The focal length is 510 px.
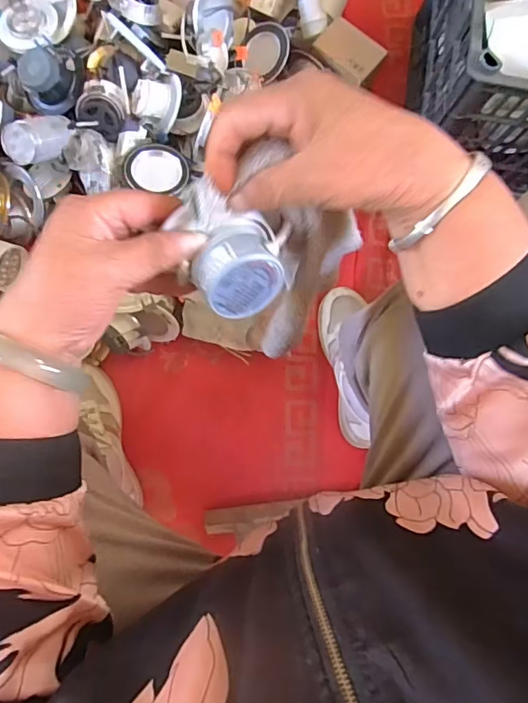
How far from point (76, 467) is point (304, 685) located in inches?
6.86

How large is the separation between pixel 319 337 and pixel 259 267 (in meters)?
0.551

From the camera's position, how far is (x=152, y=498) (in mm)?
791

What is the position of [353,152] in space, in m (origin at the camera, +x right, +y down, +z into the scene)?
(0.043, -0.096, 0.237)

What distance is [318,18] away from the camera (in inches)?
31.02

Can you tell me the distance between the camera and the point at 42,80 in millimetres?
655

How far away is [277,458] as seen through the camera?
0.800 metres

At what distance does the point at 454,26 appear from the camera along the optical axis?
0.721 m

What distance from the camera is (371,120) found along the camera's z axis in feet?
0.765

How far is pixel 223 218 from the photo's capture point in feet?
0.920

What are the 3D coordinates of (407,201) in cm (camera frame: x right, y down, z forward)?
(7.1, -7.5, 24.8)

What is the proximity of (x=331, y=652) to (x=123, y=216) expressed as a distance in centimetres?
23.4

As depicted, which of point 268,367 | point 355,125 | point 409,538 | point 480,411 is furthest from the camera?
point 268,367

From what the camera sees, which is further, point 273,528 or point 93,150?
point 93,150

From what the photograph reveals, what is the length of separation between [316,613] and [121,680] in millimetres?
96

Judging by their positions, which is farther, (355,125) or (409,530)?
(409,530)

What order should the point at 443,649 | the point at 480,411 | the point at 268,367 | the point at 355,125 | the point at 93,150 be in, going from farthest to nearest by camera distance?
the point at 268,367 → the point at 93,150 → the point at 480,411 → the point at 355,125 → the point at 443,649

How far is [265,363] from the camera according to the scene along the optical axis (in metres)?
0.802

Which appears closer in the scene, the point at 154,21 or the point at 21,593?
the point at 21,593

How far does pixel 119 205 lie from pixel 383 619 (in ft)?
0.779

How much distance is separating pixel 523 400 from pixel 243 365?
0.554 m

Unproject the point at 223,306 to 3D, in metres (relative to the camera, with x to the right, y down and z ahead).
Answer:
(-0.024, -0.027, 0.295)

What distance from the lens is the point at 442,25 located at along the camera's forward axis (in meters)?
0.788
